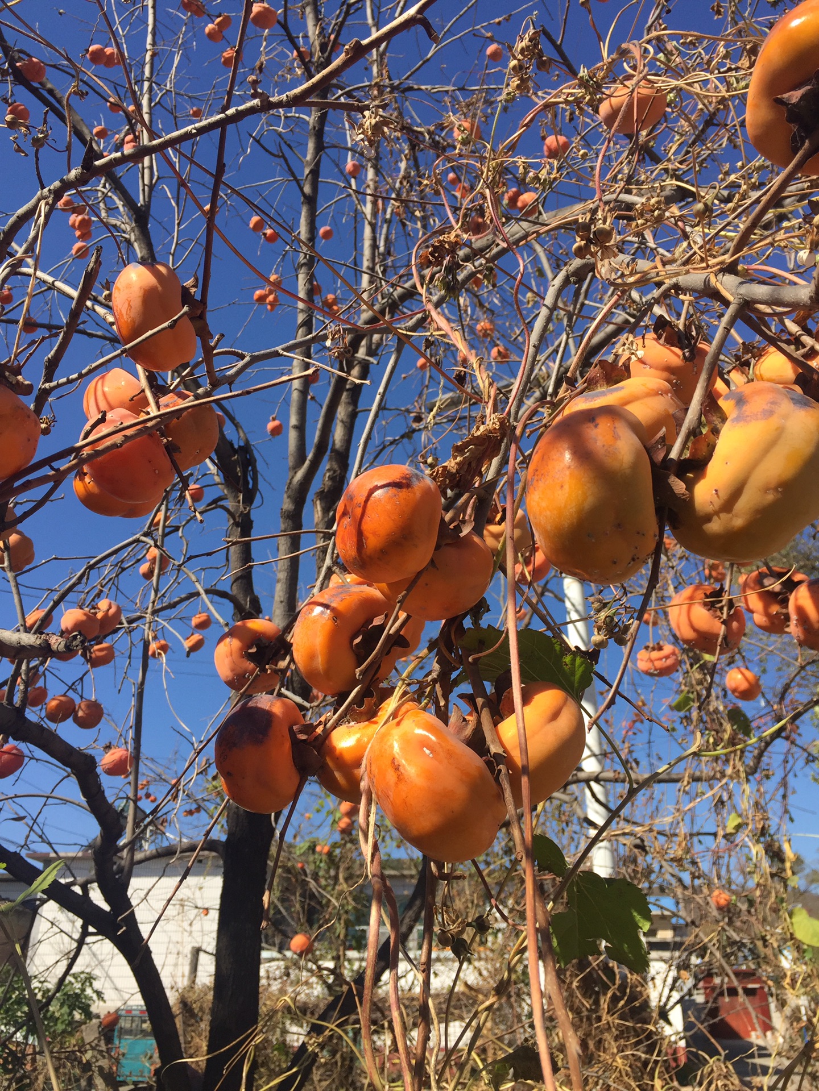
width across the ripe orange persimmon near (594, 495): 6.8 centimeters.
the orange fruit on thin branch near (434, 788) z distance from camera: 37.2 centimeters.
farther one between the green leaf near (532, 658) and the ripe orange persimmon near (594, 495): The green leaf.
longest extent of the orange fruit on thin branch near (434, 788): 6.5 centimeters.
